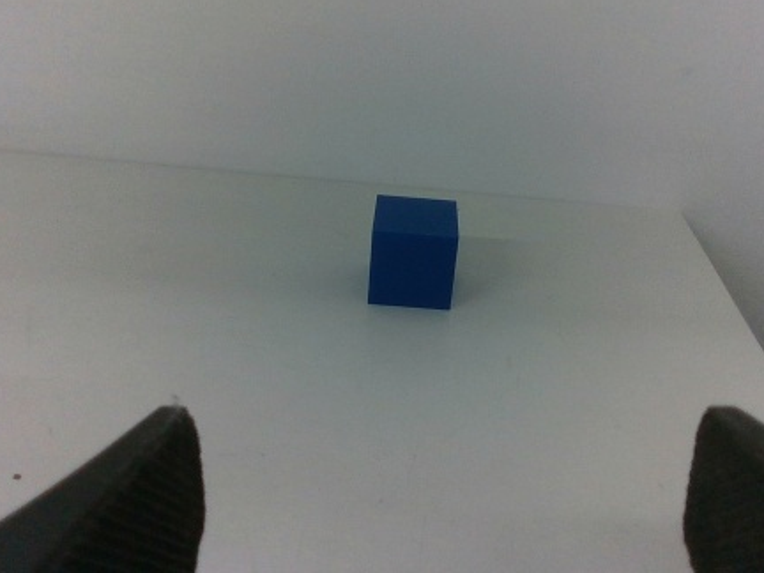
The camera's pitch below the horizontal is 30 deg.
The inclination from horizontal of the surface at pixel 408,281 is 83 deg.
